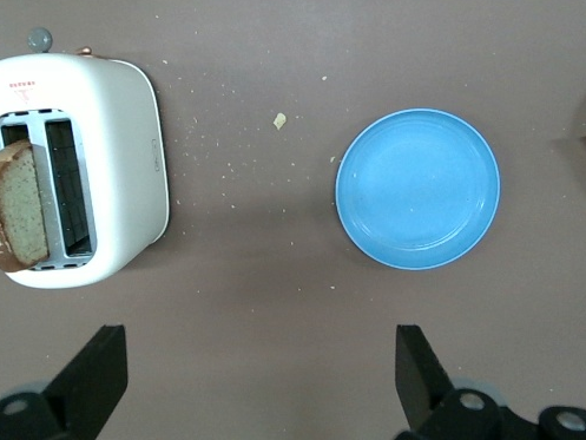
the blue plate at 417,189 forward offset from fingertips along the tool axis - 40.5 cm
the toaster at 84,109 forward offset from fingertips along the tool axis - 25.3 cm
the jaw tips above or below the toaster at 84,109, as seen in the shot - Below
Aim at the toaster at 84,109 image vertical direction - Up
